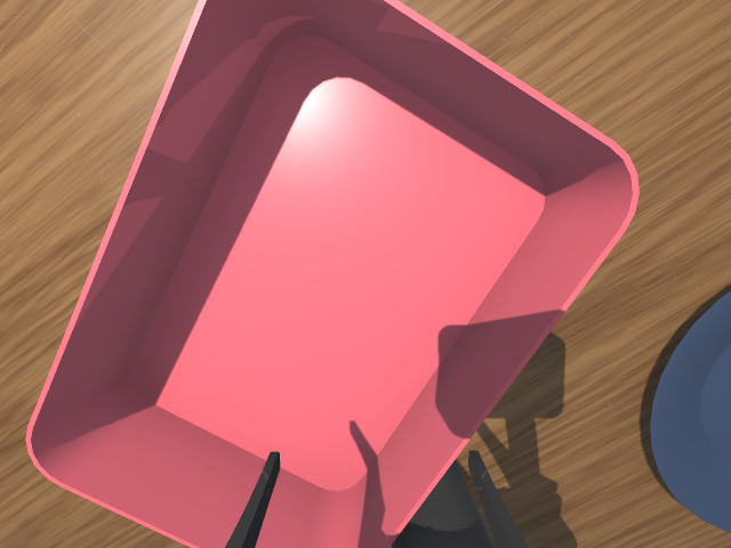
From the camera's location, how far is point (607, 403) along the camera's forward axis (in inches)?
8.91

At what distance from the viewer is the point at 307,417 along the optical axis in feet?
0.758

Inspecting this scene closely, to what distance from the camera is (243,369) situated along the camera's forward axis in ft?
0.737

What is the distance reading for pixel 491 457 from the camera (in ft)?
0.778

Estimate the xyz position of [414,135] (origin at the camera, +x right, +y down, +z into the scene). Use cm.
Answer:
(2.8, -7.9, 19.1)

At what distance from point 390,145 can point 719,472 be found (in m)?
0.307

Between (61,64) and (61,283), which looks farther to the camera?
(61,283)

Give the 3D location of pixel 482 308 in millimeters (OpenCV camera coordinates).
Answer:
(72, 21, 205)

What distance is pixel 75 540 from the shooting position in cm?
26.3

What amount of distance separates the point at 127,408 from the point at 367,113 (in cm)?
23.8

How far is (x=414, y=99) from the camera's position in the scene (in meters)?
0.187

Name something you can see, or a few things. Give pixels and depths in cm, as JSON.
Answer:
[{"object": "bin", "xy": [321, 274], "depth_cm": 21.0}, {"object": "cup", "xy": [447, 518], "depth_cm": 17.3}]

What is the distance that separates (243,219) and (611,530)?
0.343 m

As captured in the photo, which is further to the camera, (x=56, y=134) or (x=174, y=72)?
(x=56, y=134)

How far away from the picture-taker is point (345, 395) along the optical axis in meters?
0.227

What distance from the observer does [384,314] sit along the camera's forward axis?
0.702 feet

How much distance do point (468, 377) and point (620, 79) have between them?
18.5cm

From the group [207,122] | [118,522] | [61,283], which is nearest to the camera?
[207,122]
